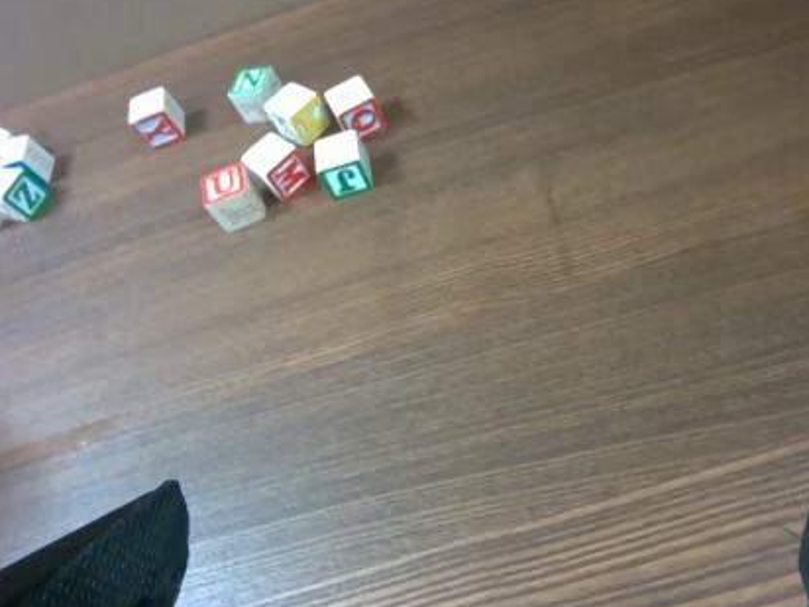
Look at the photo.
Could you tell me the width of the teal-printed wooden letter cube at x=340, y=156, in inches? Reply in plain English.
Around 1.3 inches, I'd say.
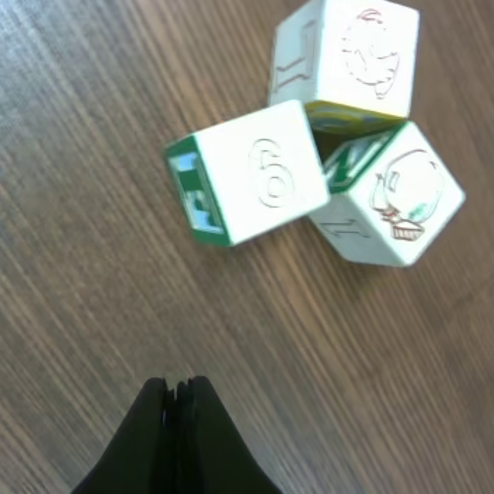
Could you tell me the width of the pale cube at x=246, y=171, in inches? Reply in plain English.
Around 1.5 inches, I'd say.
